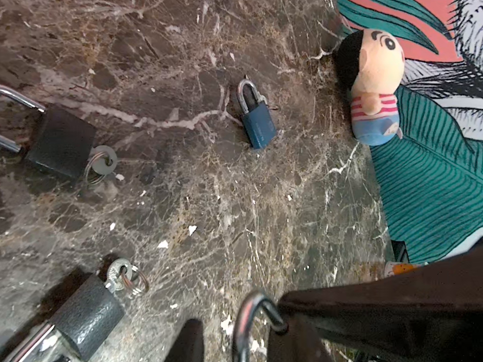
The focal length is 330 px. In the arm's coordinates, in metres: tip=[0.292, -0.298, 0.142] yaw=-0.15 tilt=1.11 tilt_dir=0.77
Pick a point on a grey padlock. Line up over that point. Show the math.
Grey padlock: at (87, 317)
Spot straight below the gripper: (46, 304)
Error right in the picture: about 0.016 m
Error up in the picture: about -0.006 m
Picture right, in the arm's axes = (cos(yaw), sin(yaw)) = (cos(-0.15), sin(-0.15)) = (0.989, -0.149)
Picture up, in the arm's axes = (-sin(yaw), cos(yaw)) = (0.149, 0.989)
Move = error right * picture right + error up * picture up = 0.016 * (0.989, -0.149) + (-0.006) * (0.149, 0.989) = (0.015, -0.008) m
Target = tip + move = (0.292, -0.298) + (0.015, -0.008) = (0.307, -0.306) m
Length of the move = sqrt(0.015^2 + (-0.008)^2) = 0.017 m
Lined up before the move (within 0.02 m)? 0.017 < 0.02, so yes
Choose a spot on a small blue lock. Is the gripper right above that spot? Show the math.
Small blue lock: at (257, 120)
Spot straight below the gripper: (46, 304)
Error right in the picture: about 0.159 m
Error up in the picture: about 0.143 m
Picture right, in the arm's axes = (cos(yaw), sin(yaw)) = (cos(-0.15), sin(-0.15)) = (0.989, -0.149)
Picture up, in the arm's axes = (-sin(yaw), cos(yaw)) = (0.149, 0.989)
Move = error right * picture right + error up * picture up = 0.159 * (0.989, -0.149) + 0.143 * (0.149, 0.989) = (0.179, 0.118) m
Target = tip + move = (0.292, -0.298) + (0.179, 0.118) = (0.471, -0.180) m
Length of the move = sqrt(0.179^2 + 0.118^2) = 0.214 m
Lined up (within 0.02 m)? 0.214 >= 0.02, so no
